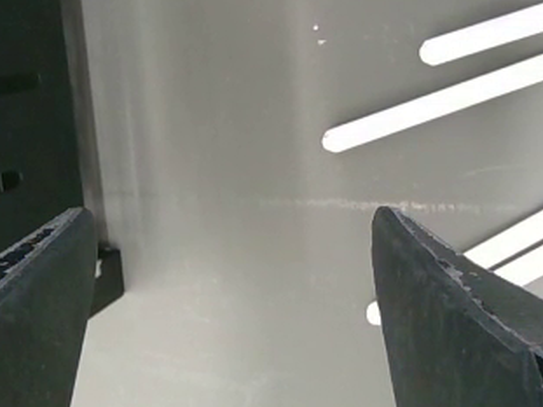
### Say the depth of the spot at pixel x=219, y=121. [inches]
10 inches

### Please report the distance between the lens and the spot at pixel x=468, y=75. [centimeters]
21 centimeters

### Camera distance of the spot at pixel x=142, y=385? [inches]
12 inches

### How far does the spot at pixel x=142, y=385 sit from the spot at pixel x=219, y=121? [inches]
5 inches

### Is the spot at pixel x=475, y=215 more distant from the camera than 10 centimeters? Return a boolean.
true

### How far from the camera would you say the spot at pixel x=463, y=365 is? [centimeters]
9 centimeters

